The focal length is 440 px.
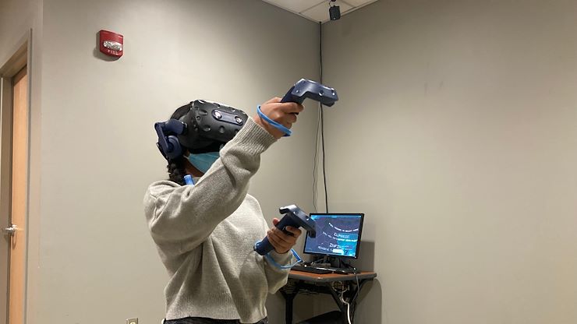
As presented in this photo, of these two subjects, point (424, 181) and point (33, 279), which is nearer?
point (33, 279)

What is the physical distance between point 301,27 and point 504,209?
1.95m

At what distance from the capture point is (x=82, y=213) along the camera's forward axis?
7.11 ft

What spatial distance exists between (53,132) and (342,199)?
188 centimetres

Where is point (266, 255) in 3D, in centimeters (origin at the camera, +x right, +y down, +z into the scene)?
(-6, 24, 112)

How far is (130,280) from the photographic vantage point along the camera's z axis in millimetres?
2326

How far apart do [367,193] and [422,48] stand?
0.99 meters

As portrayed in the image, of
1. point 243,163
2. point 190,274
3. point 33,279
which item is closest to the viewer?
point 243,163

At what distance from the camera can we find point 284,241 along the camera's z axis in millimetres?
1044

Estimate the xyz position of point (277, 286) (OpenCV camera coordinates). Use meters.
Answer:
(-0.03, 0.34, 1.20)

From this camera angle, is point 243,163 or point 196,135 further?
point 196,135

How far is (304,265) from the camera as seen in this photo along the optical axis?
9.51 feet

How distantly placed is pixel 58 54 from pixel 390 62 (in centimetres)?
195

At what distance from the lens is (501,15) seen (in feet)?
7.79

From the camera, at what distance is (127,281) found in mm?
2316

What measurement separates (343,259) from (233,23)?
175cm

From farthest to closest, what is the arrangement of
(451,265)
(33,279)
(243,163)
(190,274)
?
(451,265), (33,279), (190,274), (243,163)

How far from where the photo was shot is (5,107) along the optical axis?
2900mm

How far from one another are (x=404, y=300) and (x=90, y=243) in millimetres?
1825

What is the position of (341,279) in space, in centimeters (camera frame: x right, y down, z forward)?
(31, 69, 258)

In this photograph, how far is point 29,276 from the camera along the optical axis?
2.15m

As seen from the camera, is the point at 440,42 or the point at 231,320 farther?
the point at 440,42

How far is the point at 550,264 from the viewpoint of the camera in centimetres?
210
